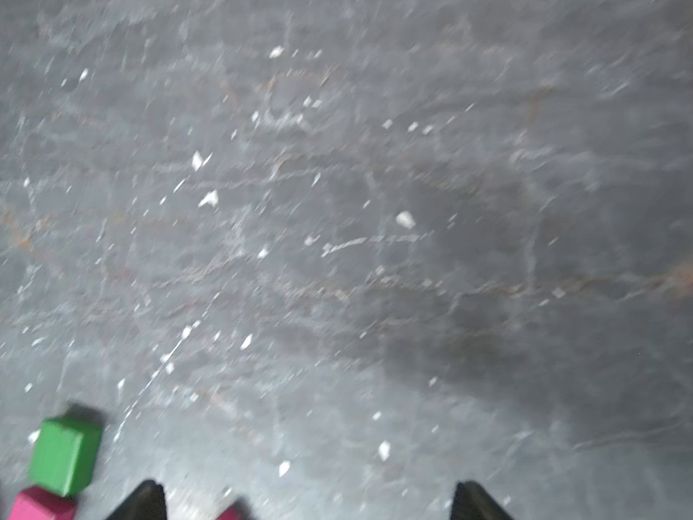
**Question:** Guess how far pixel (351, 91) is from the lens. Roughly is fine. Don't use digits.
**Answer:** Twenty-two centimetres.

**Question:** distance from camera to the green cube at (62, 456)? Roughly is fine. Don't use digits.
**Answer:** Nineteen centimetres.

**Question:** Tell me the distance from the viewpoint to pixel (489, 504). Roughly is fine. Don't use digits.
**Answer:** Eight centimetres.

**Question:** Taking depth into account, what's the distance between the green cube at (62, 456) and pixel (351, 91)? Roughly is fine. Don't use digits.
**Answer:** Twenty-four centimetres.

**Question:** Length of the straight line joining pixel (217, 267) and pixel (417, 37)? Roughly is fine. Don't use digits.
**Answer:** Sixteen centimetres.

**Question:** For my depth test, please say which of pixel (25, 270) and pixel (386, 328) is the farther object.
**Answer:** Pixel (25, 270).

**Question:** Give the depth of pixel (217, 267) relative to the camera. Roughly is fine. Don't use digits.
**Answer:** Twenty-one centimetres.

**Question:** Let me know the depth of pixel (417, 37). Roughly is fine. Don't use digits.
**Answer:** Twenty-two centimetres.

